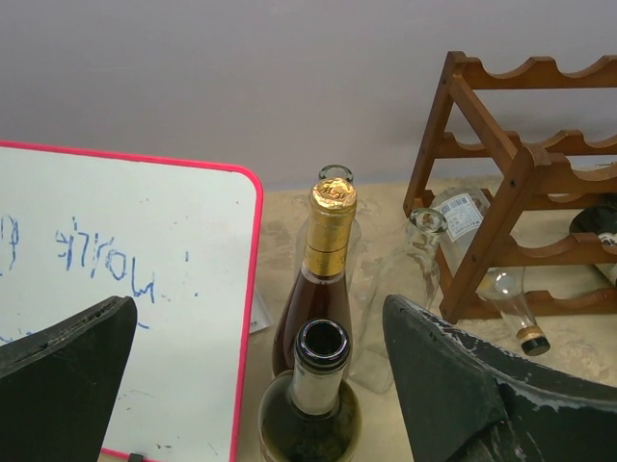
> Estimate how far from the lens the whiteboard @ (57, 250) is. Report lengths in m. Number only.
0.384
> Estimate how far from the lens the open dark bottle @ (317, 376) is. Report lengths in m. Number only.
0.220
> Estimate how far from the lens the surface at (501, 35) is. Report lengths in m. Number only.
0.610
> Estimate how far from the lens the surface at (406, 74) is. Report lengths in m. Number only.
0.628
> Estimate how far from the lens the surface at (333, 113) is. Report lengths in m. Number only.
0.652
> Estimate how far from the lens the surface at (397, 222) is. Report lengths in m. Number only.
0.698
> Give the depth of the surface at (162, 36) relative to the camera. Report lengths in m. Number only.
0.525
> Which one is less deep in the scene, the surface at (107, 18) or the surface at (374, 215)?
surface at (107, 18)
